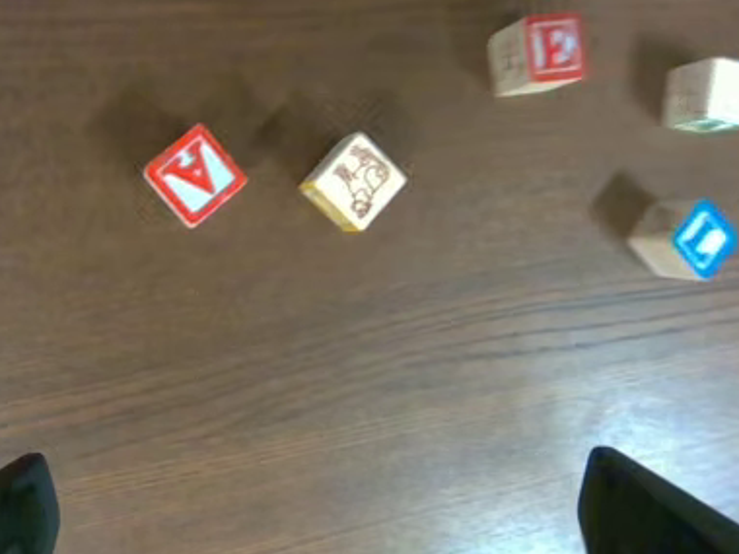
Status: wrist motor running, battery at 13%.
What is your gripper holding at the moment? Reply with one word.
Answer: Nothing
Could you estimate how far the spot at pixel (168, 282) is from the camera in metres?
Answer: 0.274 meters.
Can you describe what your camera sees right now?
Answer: I see five small toy blocks spread out across the upper part of the view. Some have red or blue faces with letters, and one shows a brown line drawing. Two dark gripper fingers are visible at the lower corners.
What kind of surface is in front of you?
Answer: It is a dark brown surface with a wood grain.
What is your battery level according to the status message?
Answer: My battery is at 13%.
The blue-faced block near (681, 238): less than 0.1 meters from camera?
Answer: No.
